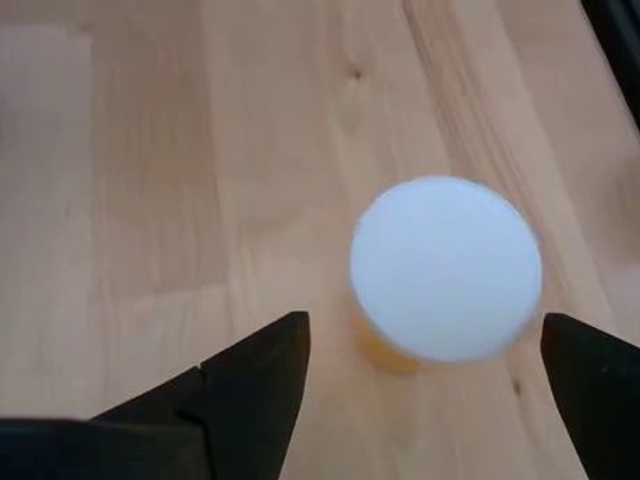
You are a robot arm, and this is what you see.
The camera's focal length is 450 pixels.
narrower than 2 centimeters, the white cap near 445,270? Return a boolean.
false
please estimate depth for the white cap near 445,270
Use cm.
8.9
